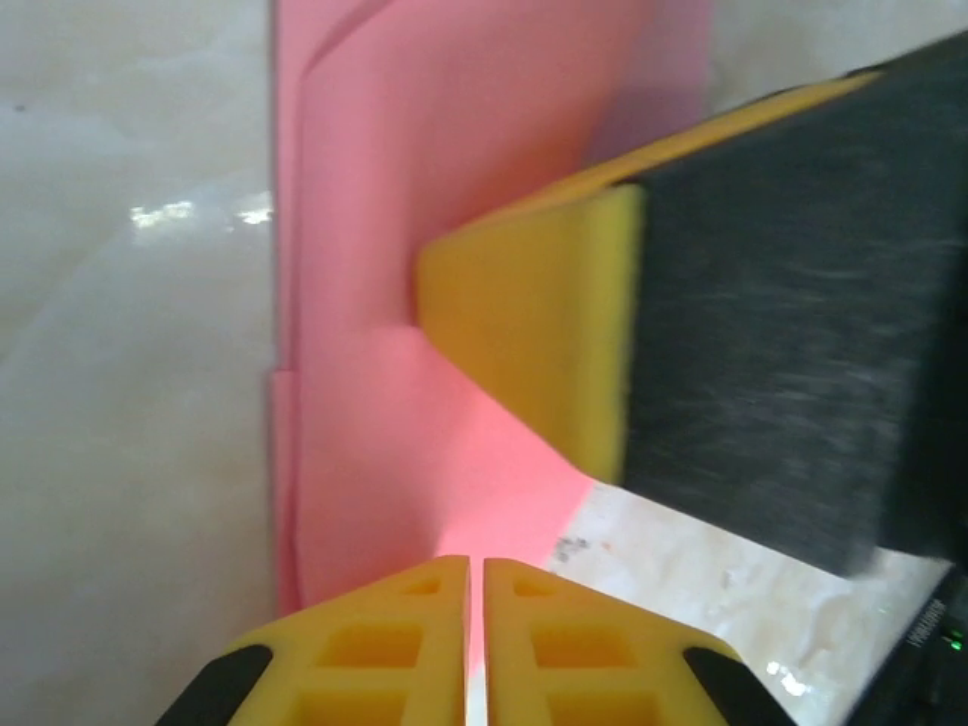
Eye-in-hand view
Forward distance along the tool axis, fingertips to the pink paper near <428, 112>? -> Close to 2.8 cm.
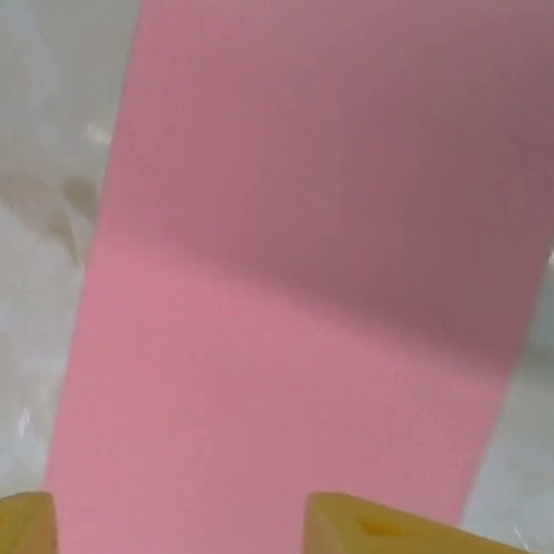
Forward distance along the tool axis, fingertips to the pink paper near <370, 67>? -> Close to 6.9 cm.
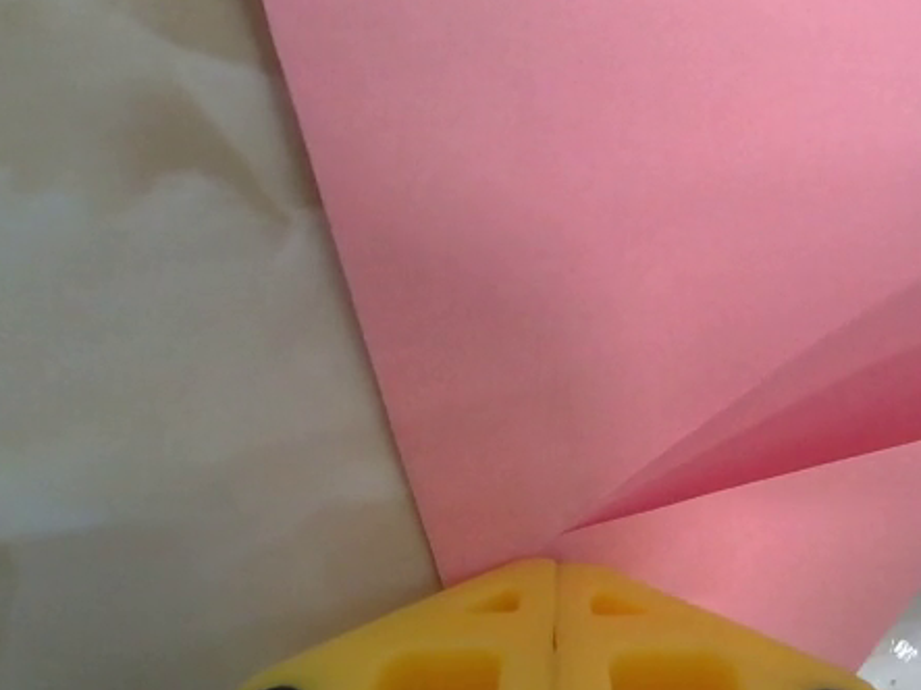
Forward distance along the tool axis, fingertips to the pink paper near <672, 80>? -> Close to 1.6 cm.
